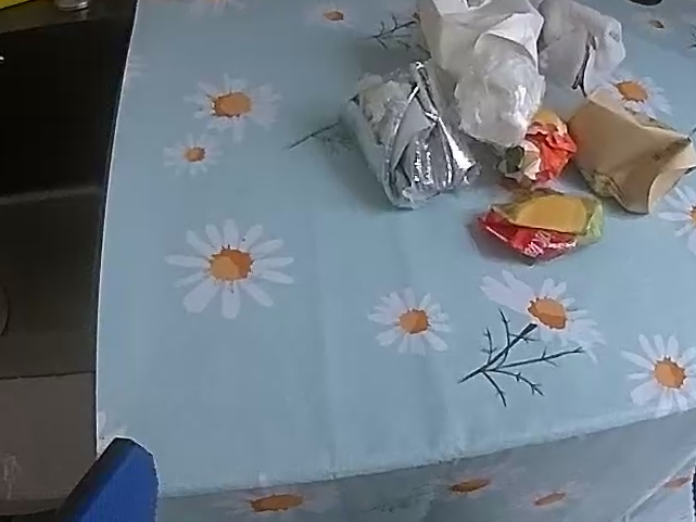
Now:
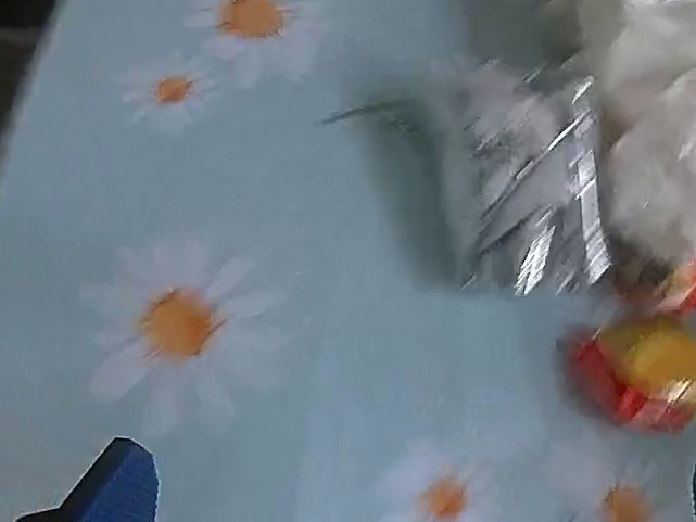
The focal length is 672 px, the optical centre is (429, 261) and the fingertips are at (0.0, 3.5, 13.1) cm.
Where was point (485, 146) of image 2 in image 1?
[377, 120]
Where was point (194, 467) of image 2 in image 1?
[255, 332]
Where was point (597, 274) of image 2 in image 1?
[464, 165]
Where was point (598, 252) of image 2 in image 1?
[460, 151]
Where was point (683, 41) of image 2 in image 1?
[481, 18]
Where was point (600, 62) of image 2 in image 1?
[437, 51]
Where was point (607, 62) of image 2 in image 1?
[439, 49]
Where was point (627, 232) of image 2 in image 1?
[478, 136]
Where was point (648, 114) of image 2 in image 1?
[468, 65]
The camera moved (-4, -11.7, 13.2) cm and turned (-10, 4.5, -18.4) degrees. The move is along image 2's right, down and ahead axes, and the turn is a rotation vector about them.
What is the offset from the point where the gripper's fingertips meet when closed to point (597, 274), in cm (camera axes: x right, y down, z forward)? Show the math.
Same point in image 1: (464, 165)
Lens distortion: small
Corrected for the turn = (464, 165) rotated by (10, -4.5, 18.4) degrees = (461, 52)
Shift in y = 52 − 274 = -222 px
Pixels from centre = 52 − 261 = -209 px
Depth = (focal length × move down − pixels from centre × move ahead) / shift = (672 × (-11.7) − (-209) × 13.2) / (-222) = (-7862.4 − (-2758.8)) / (-222) = -5103.6 / (-222) = 23.0 cm
Right of the camera ≈ 5.9 cm
Down from the camera ≈ 0.4 cm
Offset = (right, down, depth) − fingertips = (5.9, 0.4, 23.0) − (0.0, 3.5, 13.1) = (5.9, -3.1, 9.9) cm
Is that point where the fingertips would close? no
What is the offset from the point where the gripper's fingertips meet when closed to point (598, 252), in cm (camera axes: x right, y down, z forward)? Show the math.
Same point in image 1: (460, 151)
Lens distortion: small
Corrected for the turn = (460, 151) rotated by (10, -4.5, 18.4) degrees = (462, 36)
Shift in y = 36 − 252 = -216 px
Pixels from centre = 36 − 261 = -225 px
Depth = (focal length × move down − pixels from centre × move ahead) / shift = (672 × (-11.7) − (-225) × 13.2) / (-216) = (-7862.4 − (-2970)) / (-216) = -4892.4 / (-216) = 22.6 cm
Right of the camera = (x − centre x) × depth / focal length = (598 − 429) × 22.6 / 672 = 5.7 cm
Down from the camera = (y − centre y) × depth / focal length = (252 − 261) × 22.6 / 672 = -0.3 cm
Offset = (right, down, depth) − fingertips = (5.7, -0.3, 22.6) − (0.0, 3.5, 13.1) = (5.7, -3.8, 9.5) cm
Is that point where the fingertips would close? no
